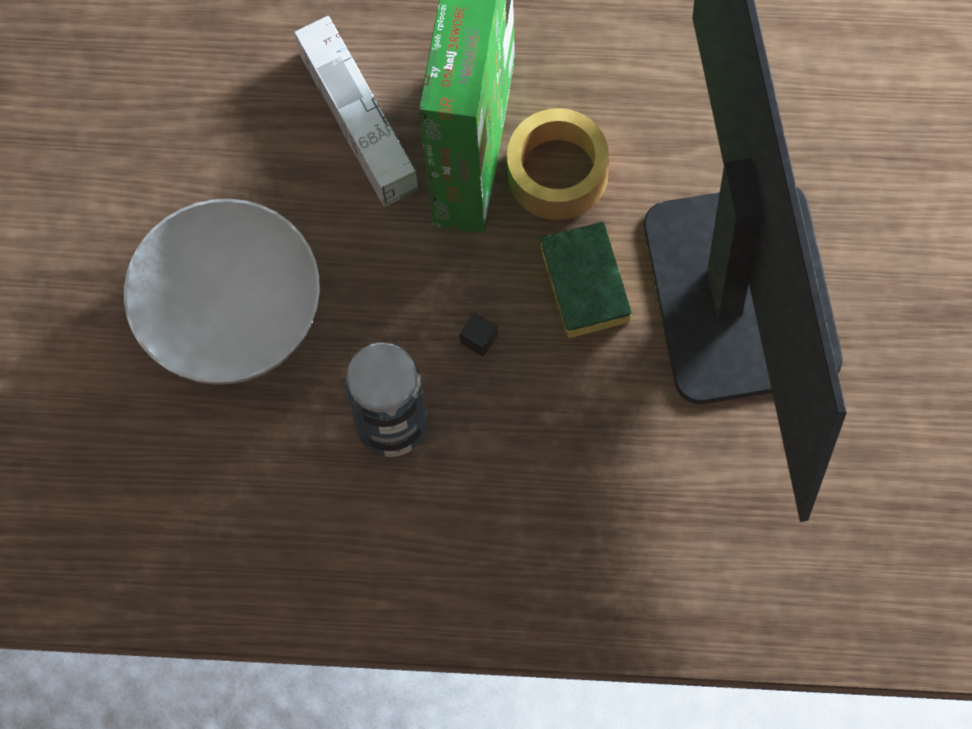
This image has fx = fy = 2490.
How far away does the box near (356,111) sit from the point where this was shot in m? I'd say 2.55 meters.
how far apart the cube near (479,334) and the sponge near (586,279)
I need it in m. They're about 0.12 meters apart.
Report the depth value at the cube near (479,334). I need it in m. Somewhere near 2.49 meters.
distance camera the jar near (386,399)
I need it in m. Looks like 2.34 meters.
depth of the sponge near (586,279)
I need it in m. 2.50 meters.
